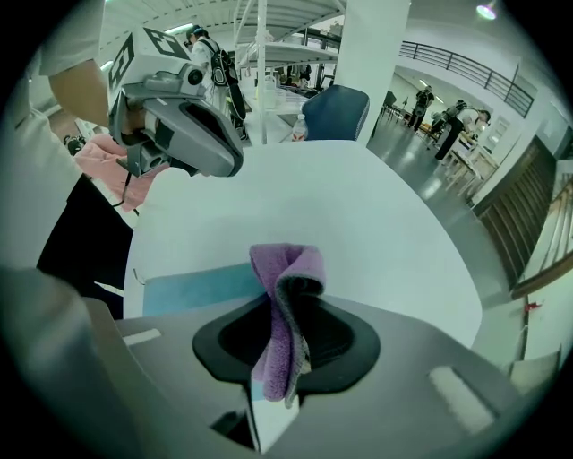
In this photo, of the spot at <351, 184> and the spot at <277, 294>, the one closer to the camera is the spot at <277, 294>.
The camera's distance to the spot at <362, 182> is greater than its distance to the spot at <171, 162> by 0.13 meters.
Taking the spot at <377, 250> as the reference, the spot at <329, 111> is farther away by 0.39 meters.
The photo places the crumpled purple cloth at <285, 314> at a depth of 0.08 meters.
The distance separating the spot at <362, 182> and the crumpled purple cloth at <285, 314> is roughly 0.29 meters.
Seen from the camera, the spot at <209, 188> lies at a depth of 0.24 meters.
